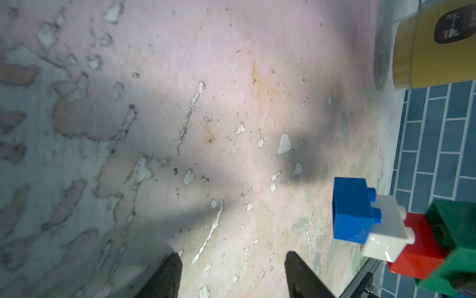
What advance is still needed to bring the fingertips level with the blue plastic lego brick at (354, 215), in cm? No need to be exact. Digits only.

2

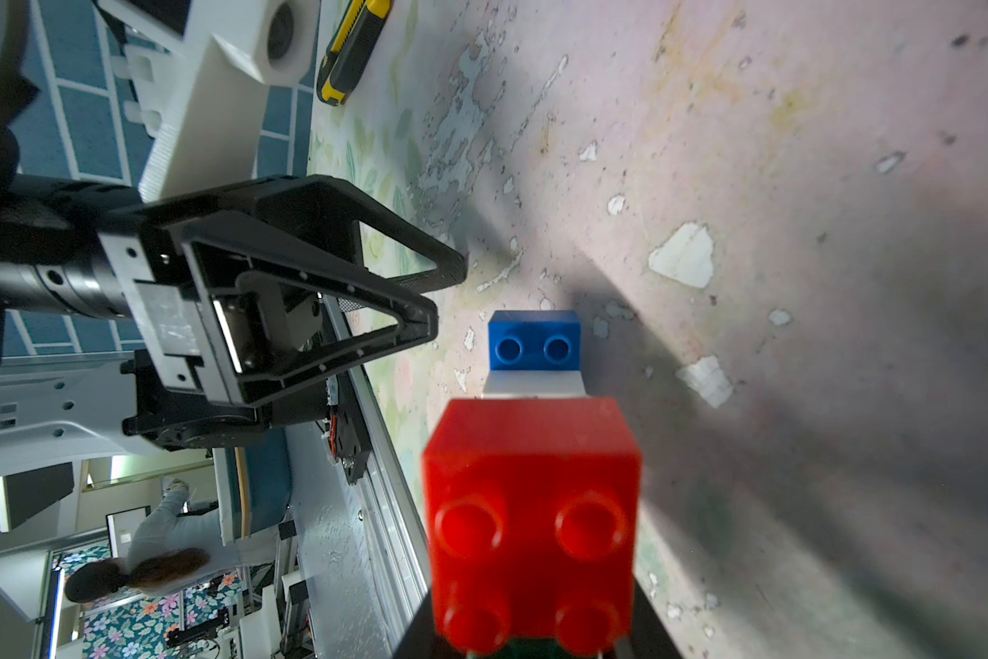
What advance is still needed to bring the fingertips level with the blue brick at (532, 338), in cm? No need to be exact. Digits only.

5

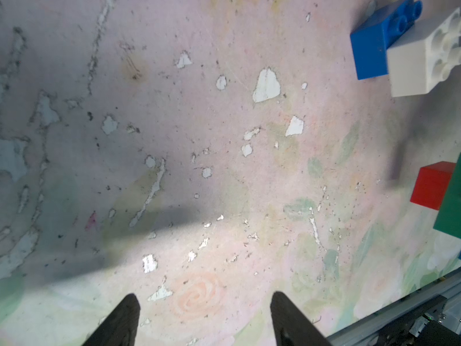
What advance is still needed to bring the fingertips level with the blue plastic lego brick at (392, 19), in cm? No need to be exact. Digits only.

9

